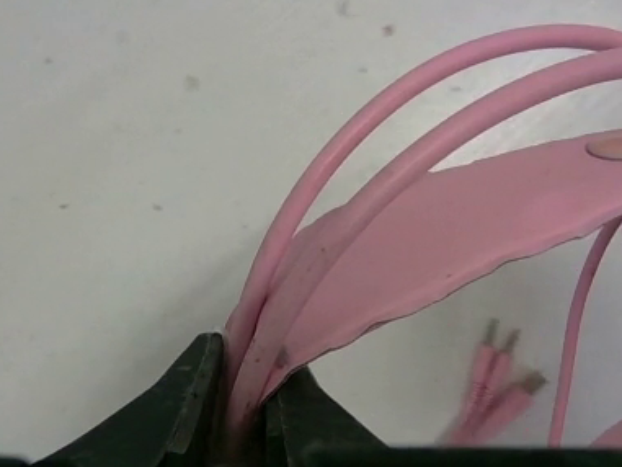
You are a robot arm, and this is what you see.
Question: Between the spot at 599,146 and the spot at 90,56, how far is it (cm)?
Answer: about 29.0 cm

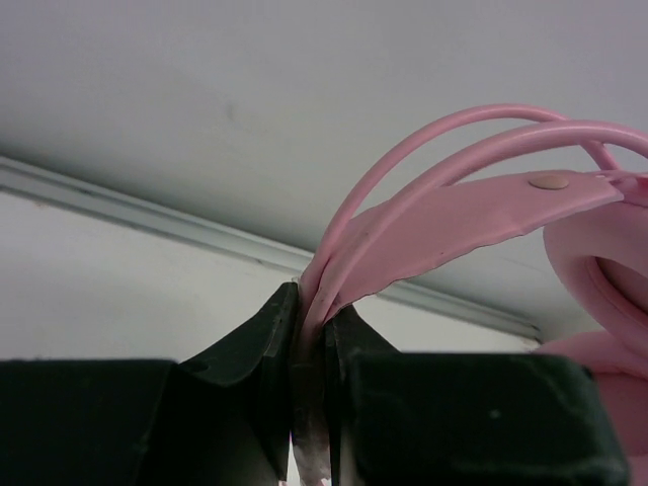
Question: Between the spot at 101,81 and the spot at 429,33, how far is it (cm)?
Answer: about 35.0 cm

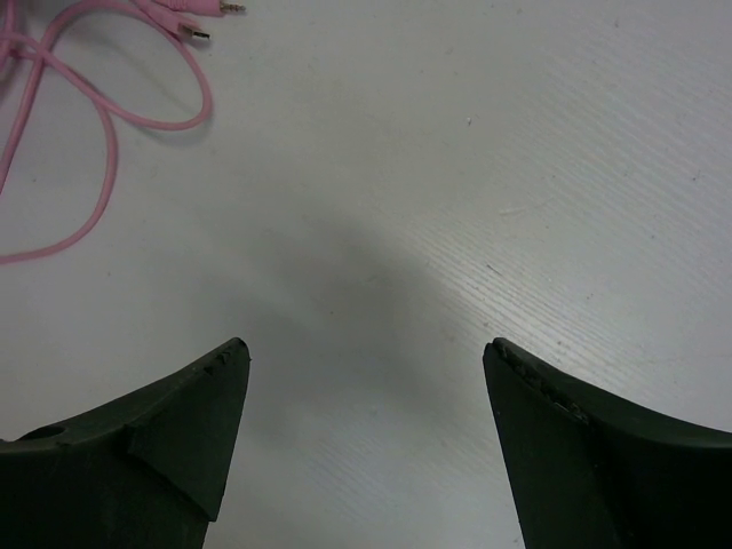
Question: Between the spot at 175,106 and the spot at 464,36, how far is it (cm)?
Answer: about 17.1 cm

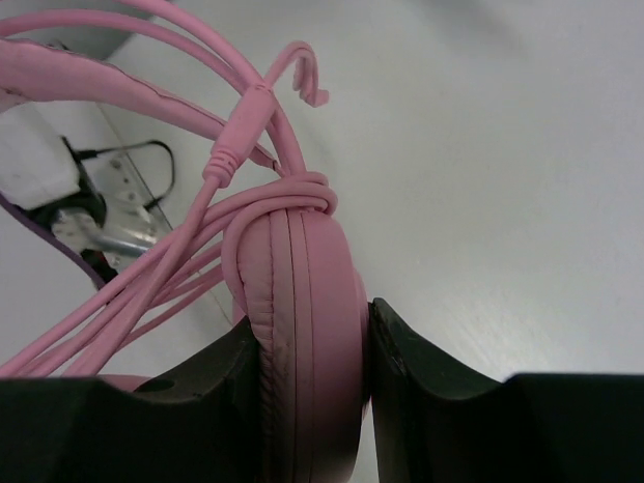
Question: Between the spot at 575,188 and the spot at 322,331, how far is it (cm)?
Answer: about 38.7 cm

